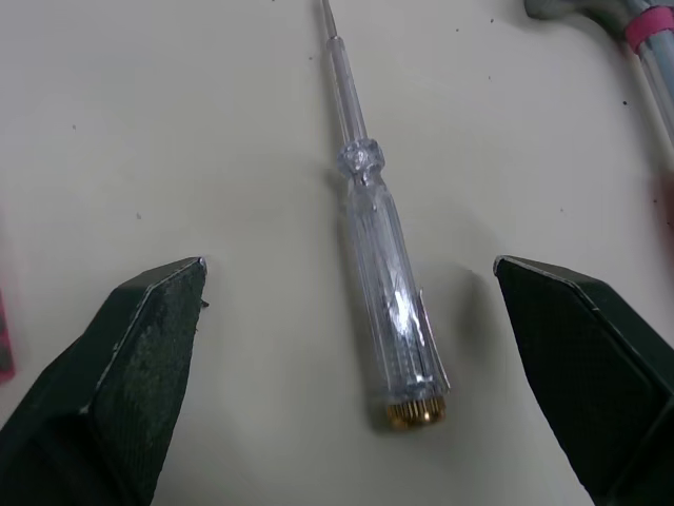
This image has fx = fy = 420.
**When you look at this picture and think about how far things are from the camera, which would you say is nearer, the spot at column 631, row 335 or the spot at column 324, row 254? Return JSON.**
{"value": "spot at column 631, row 335"}

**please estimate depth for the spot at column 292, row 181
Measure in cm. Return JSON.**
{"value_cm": 12.2}

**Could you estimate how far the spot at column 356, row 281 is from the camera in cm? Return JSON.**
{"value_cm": 11.2}

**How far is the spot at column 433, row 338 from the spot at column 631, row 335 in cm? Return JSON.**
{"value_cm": 4.7}

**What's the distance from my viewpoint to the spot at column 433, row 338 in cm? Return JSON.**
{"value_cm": 10.2}

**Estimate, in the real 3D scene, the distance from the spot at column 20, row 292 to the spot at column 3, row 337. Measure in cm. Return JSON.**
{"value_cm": 1.2}

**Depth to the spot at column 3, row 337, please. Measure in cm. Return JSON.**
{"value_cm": 10.2}

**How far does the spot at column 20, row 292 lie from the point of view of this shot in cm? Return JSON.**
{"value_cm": 10.7}

